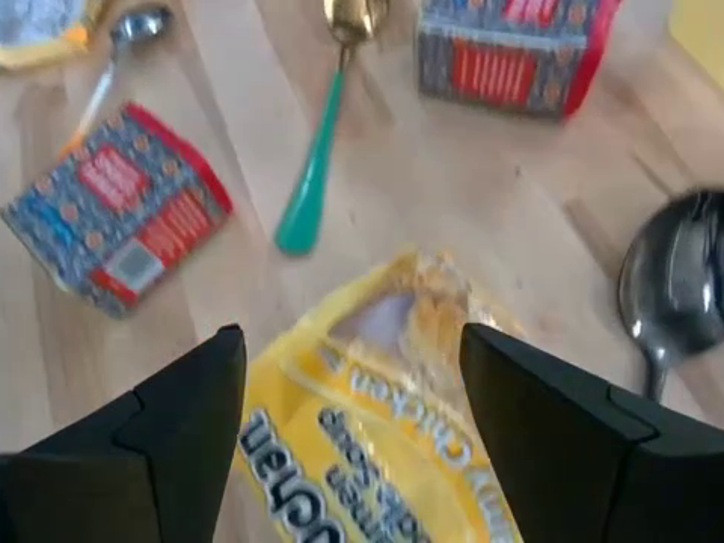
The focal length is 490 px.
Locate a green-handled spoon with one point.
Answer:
(320,151)

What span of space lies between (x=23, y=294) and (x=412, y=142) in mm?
217

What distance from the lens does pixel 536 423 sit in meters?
0.09

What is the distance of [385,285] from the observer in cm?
18.9

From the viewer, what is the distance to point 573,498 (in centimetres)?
7.7

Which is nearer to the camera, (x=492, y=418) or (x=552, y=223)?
(x=492, y=418)

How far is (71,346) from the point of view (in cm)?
22.6

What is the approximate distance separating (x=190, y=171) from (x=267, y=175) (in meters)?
0.06

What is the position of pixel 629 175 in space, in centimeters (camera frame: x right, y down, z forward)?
(12.3, -4.4, 23.7)

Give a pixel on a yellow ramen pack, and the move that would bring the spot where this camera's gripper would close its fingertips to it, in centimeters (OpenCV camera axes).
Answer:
(376,415), offset (0.4, 3.0, 5.6)

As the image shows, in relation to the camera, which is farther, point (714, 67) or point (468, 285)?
point (714, 67)

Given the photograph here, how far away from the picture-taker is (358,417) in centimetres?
16.6

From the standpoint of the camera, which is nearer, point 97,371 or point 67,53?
point 97,371

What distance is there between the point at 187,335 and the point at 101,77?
193mm

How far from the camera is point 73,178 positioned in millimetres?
213

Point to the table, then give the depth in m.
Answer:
[178, 335], 0.224 m

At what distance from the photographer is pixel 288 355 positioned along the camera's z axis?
18.5 cm

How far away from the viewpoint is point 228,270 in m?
0.23

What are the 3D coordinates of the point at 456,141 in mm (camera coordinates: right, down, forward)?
(47, -66, 253)

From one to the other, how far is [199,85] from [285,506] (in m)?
0.24
